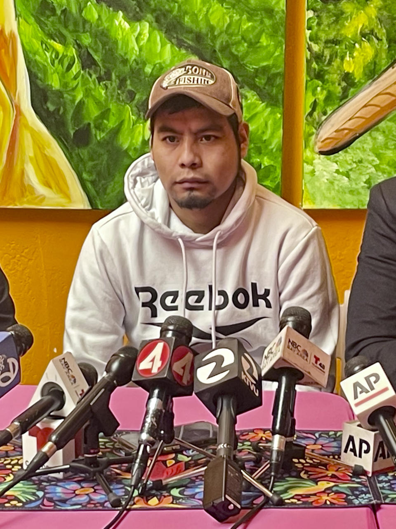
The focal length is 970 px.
Work out how far the man at press conference at 197,237 is from the camera's viewpoint.
1.9m.
The microphone at 225,401 or the hood of sweatshirt: which one is nearer the camera?
The microphone.
Along the viewing direction, how far away is the beige baseball cap?
1.9m.
Figure out the depth difference between the spot at 60,184 and the closer spot at 169,189
0.4m.
Camera-to-cap brim range?
1.8m.
